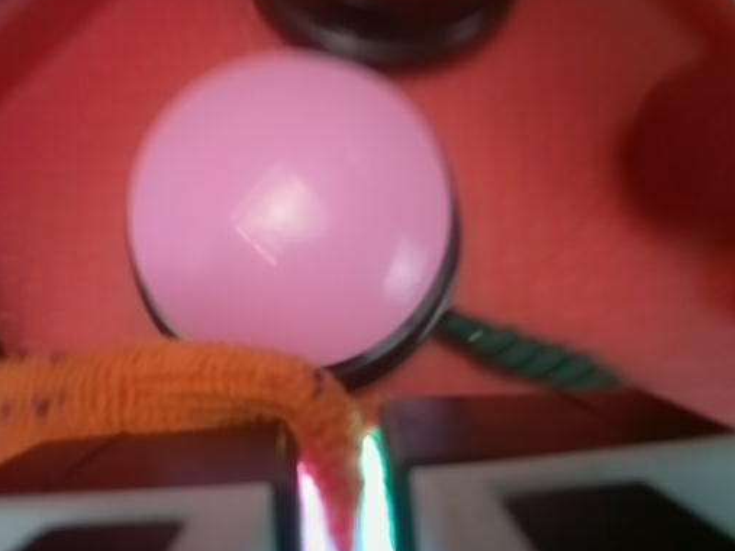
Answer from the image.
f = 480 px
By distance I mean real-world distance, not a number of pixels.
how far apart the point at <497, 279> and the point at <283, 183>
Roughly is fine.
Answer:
About 7 centimeters, straight-line.
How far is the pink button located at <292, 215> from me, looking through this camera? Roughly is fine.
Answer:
10 centimeters, roughly.
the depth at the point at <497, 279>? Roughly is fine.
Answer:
Depth: 14 centimeters.
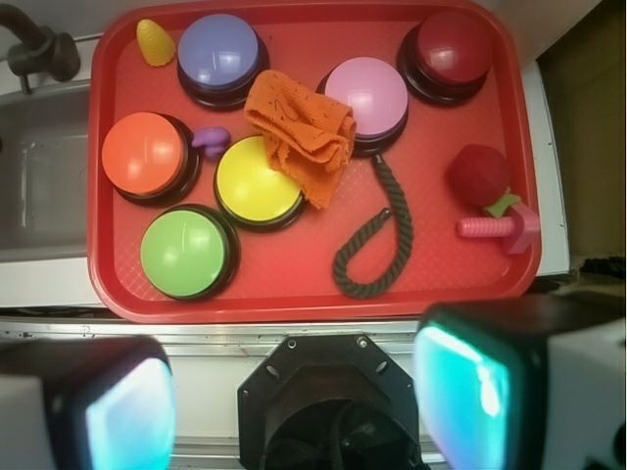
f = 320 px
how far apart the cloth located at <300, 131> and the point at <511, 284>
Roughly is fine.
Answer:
About 23 centimeters, straight-line.
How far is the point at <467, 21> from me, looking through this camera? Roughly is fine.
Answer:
27 centimeters, roughly.
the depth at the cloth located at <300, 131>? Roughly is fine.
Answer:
Depth: 23 centimeters.
